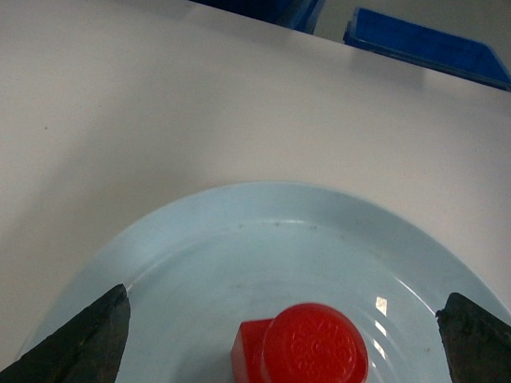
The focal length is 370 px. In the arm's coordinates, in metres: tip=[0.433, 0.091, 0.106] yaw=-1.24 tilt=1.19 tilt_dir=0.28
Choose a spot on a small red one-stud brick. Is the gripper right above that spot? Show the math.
Small red one-stud brick: pixel (302, 376)
Where the gripper would land: (283, 298)
Error right in the picture ≈ 0.004 m
Error up in the picture ≈ -0.020 m
Picture right, in the arm's axes = (cos(yaw), sin(yaw)) = (cos(-1.24), sin(-1.24)) = (0.325, -0.946)
Picture up, in the arm's axes = (-sin(yaw), cos(yaw)) = (0.946, 0.325)
Move = error right × picture right + error up × picture up = 0.004 × (0.325, -0.946) + (-0.020) × (0.946, 0.325) = (-0.018, -0.010) m
New position = tip + move = (0.433, 0.091) + (-0.018, -0.010) = (0.415, 0.081) m
Length of the move = √((-0.018)² + (-0.010)²) = 0.021 m
Lined up (within 0.02 m)? 0.021 ≥ 0.02, so no
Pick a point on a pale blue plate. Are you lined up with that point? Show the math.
Pale blue plate: pixel (227, 254)
Where the gripper would land: (283, 298)
Error right in the picture ≈ -0.014 m
Error up in the picture ≈ 0.043 m
Picture right, in the arm's axes = (cos(yaw), sin(yaw)) = (cos(-1.24), sin(-1.24)) = (0.325, -0.946)
Picture up, in the arm's axes = (-sin(yaw), cos(yaw)) = (0.946, 0.325)
Move = error right × picture right + error up × picture up = -0.014 × (0.325, -0.946) + 0.043 × (0.946, 0.325) = (0.036, 0.027) m
New position = tip + move = (0.433, 0.091) + (0.036, 0.027) = (0.469, 0.118) m
Length of the move = √(0.036² + 0.027²) = 0.045 m
Lined up (within 0.02 m)? 0.045 ≥ 0.02, so no
